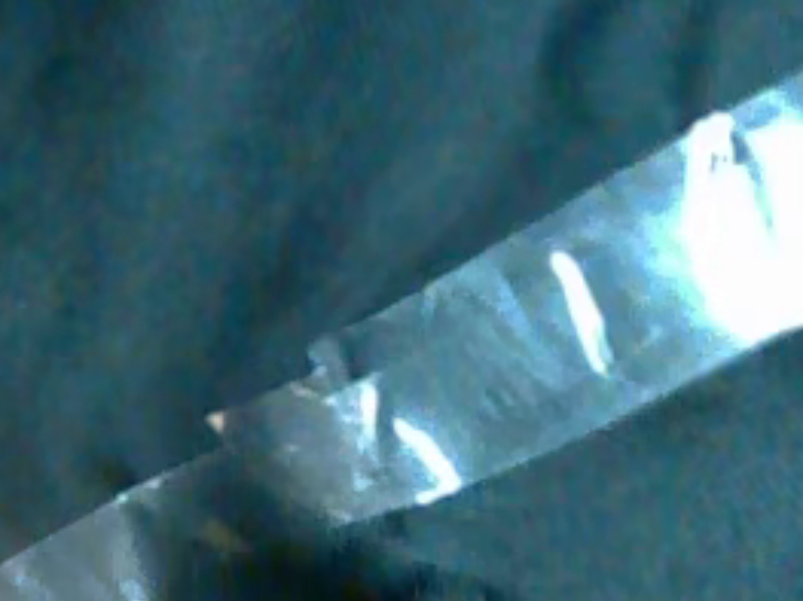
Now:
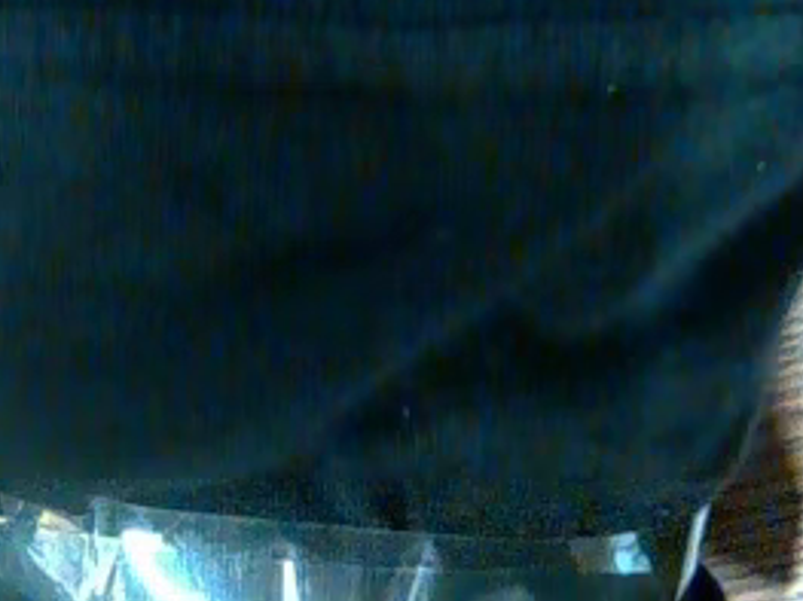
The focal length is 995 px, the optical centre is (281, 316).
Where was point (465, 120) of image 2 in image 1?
out of view
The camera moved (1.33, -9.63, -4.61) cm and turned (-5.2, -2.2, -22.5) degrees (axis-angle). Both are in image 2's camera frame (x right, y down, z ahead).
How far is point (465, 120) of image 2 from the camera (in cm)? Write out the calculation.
Same point in image 1: out of view, so can't triangulate
Estimated depth ≈ 9.9 cm
